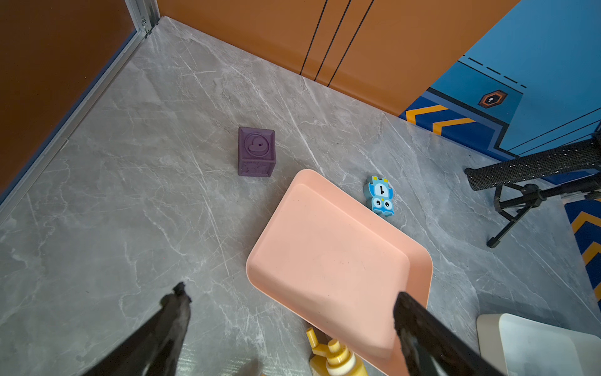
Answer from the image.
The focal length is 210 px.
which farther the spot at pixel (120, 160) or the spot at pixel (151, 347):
the spot at pixel (120, 160)
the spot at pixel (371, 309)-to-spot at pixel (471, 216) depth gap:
135 mm
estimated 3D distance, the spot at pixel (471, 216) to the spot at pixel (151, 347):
596 mm
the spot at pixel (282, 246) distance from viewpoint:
328 mm
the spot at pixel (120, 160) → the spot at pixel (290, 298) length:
310 mm
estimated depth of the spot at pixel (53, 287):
239 mm
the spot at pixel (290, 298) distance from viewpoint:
305 mm
